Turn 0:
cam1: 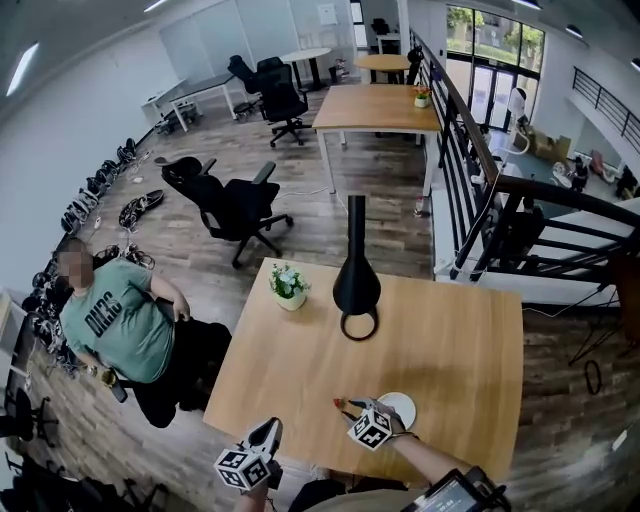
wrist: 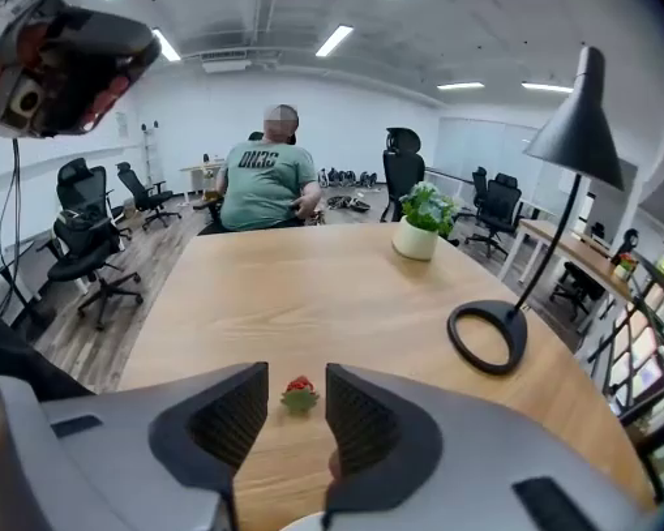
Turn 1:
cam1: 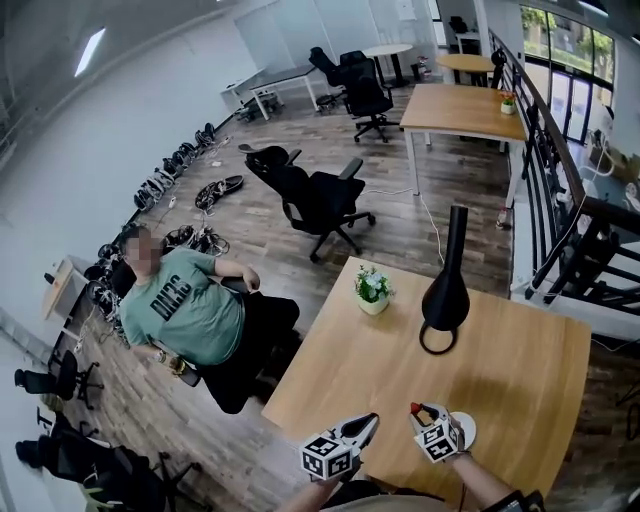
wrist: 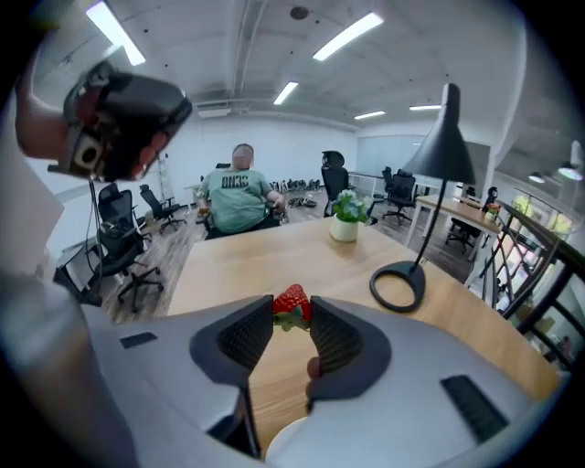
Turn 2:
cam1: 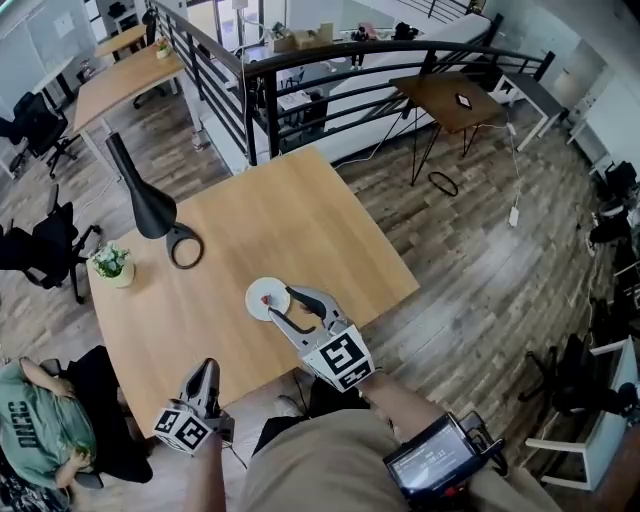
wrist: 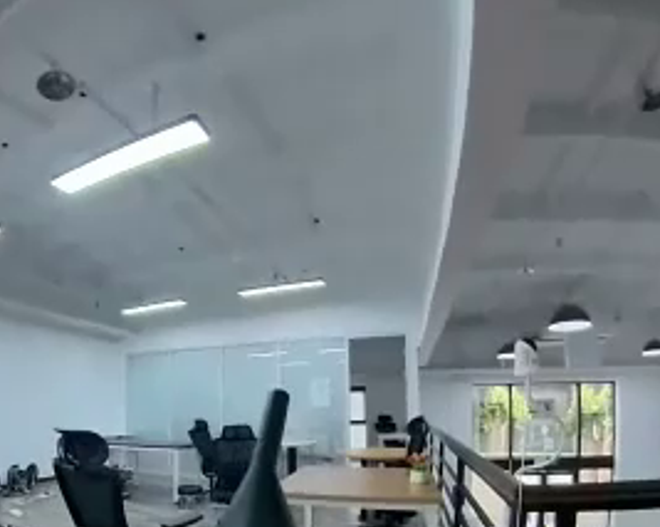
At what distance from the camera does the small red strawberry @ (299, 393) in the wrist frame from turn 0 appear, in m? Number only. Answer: 0.17
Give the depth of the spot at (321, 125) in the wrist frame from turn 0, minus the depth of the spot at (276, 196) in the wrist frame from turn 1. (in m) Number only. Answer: 3.06
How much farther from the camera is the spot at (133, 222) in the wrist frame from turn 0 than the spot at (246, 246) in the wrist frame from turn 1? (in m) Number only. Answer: 1.87
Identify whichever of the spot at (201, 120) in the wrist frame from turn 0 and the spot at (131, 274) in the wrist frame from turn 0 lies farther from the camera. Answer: spot at (201, 120) in the wrist frame from turn 0
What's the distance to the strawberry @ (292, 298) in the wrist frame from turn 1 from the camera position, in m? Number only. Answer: 0.11
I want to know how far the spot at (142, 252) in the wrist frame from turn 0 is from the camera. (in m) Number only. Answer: 1.66
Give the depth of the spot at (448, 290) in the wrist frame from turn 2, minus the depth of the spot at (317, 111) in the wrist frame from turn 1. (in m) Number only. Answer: -1.06
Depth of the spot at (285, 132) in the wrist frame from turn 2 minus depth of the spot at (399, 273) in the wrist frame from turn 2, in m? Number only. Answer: -2.20
